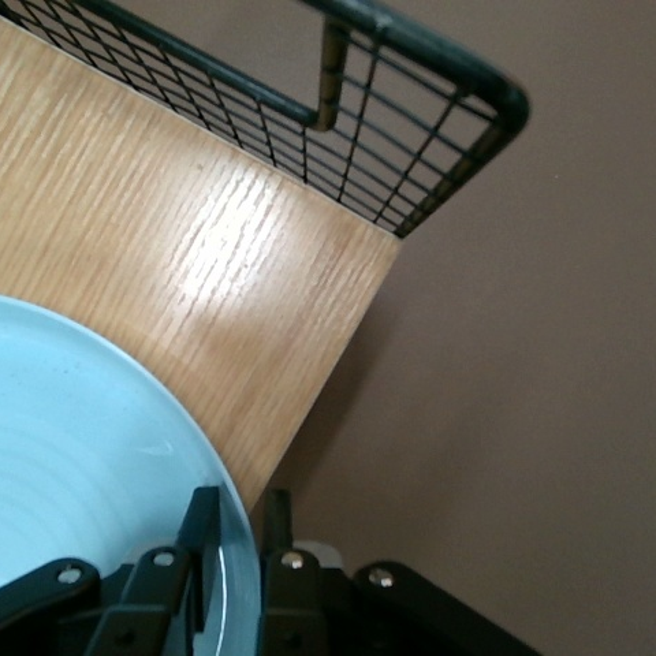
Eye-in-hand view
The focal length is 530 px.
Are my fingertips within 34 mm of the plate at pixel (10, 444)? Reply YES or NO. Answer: NO
